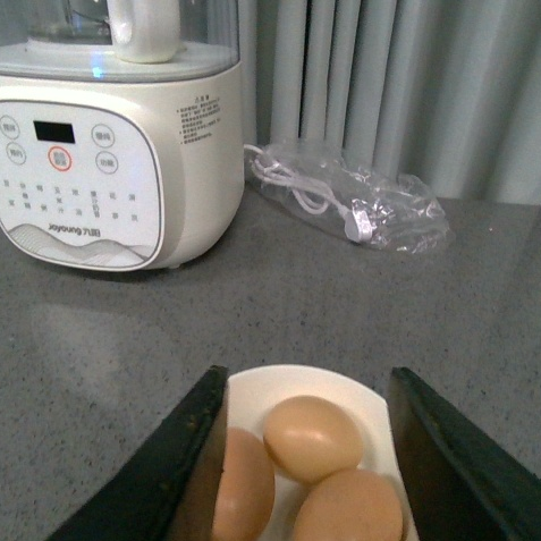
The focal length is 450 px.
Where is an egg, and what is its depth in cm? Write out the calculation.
Location: (312, 439)
Edges: (270, 453), (352, 420)
Apparent size = sqrt((352 - 270)^2 + (453 - 420)^2) = 88 px
Real size: about 4.4 cm
Depth = focal length * real size / apparent size = 450 * 4.4 / 88 = 22.5 cm
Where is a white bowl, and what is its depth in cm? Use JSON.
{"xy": [259, 388], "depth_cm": 24.0}
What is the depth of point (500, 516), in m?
0.06
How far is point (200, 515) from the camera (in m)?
0.08
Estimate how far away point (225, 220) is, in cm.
42.0
